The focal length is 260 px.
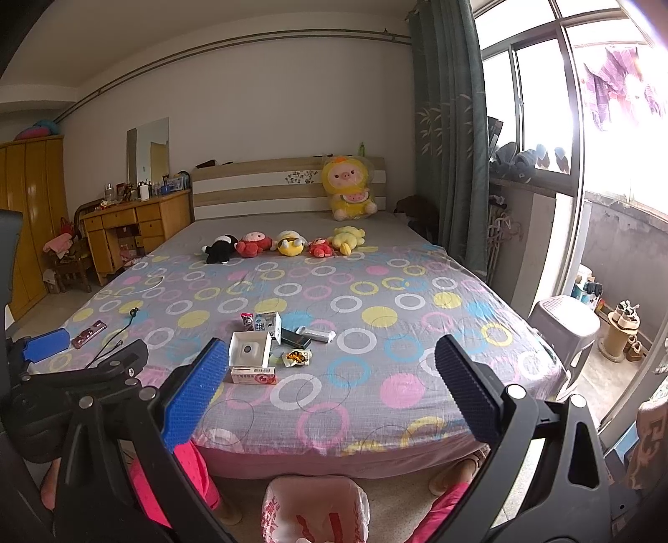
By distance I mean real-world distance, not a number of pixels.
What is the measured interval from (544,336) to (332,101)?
227.7 cm

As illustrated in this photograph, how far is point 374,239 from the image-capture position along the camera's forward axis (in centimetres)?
147.2

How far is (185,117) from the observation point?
1.84 m

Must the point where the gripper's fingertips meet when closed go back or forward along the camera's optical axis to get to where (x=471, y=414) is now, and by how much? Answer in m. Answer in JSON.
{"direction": "back", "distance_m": 0.051}

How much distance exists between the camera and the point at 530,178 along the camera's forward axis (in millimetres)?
1016

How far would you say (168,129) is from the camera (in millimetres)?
1856

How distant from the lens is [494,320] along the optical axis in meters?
0.69

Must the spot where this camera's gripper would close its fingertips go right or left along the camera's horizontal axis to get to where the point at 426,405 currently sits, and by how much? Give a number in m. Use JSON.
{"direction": "right", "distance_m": 0.185}

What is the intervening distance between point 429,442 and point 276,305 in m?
0.62

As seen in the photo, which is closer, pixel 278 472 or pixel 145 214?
pixel 278 472

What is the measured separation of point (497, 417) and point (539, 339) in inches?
29.92

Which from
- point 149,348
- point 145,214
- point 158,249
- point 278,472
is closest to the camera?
point 278,472

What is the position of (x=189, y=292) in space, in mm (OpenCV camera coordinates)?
(-572, 96, 901)

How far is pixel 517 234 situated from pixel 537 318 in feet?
2.11

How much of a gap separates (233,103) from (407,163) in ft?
5.59

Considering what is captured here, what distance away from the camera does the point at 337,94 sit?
191.8 centimetres

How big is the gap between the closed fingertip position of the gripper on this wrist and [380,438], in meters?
0.39

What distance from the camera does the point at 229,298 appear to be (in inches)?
34.21

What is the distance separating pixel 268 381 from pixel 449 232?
1.43 metres

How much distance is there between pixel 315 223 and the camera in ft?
6.17

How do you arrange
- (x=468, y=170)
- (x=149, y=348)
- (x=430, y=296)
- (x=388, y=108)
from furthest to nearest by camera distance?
(x=388, y=108)
(x=468, y=170)
(x=430, y=296)
(x=149, y=348)

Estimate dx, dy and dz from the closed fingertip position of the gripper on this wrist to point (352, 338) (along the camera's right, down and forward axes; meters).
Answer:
(0.046, 0.151, 0.537)

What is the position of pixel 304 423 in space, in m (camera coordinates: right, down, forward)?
(-0.056, 0.292, 0.418)

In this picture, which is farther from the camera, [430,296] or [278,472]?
[430,296]

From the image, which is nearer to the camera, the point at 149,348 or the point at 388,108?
the point at 149,348

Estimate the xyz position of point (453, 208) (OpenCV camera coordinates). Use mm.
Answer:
(744, -376, 1464)

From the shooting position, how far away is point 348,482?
458 millimetres
